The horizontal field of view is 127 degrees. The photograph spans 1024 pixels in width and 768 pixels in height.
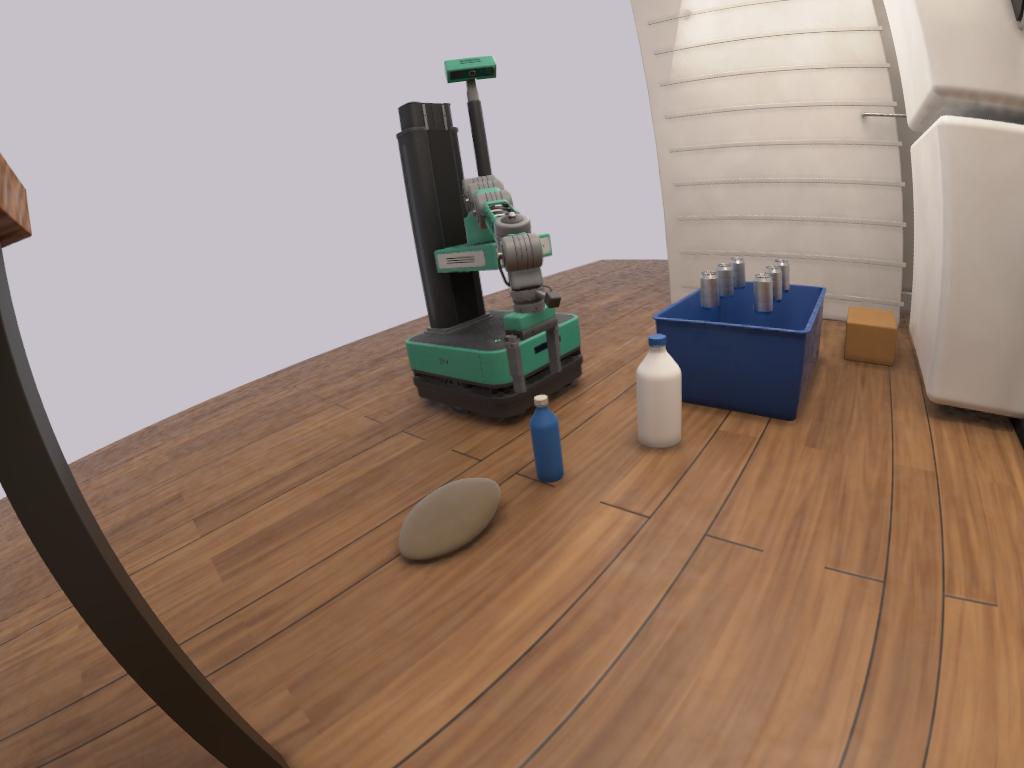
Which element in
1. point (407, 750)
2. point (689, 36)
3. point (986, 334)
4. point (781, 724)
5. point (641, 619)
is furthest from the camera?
point (689, 36)

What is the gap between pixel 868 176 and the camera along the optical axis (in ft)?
5.216

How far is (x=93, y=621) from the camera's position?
269 mm

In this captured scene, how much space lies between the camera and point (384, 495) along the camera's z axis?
1174 millimetres

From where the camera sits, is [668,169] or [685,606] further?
[668,169]

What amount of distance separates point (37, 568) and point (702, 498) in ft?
6.665

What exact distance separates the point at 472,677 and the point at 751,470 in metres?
0.800

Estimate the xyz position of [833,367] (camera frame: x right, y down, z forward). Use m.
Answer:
(1.233, -0.063, 1.477)

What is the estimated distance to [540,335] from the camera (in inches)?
57.73

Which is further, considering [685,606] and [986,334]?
[986,334]

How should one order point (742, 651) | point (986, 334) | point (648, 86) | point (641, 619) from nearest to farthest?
point (742, 651), point (641, 619), point (986, 334), point (648, 86)

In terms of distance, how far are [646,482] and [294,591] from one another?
84.3 centimetres

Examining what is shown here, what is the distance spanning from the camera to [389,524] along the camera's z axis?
1.049 metres

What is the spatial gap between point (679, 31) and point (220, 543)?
3.014 m

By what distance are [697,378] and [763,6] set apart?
2019 mm

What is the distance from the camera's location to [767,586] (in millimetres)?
685

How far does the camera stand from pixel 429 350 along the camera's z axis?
5.092 ft

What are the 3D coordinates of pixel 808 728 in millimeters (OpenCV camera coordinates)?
(407, 473, 416)

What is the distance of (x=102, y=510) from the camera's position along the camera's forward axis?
3.925 feet

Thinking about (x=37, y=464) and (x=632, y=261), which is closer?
(x=37, y=464)

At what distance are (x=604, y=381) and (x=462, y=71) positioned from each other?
4.122 feet

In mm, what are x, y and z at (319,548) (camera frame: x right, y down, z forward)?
(-455, 389, 981)

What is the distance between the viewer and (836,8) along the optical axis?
1295 mm
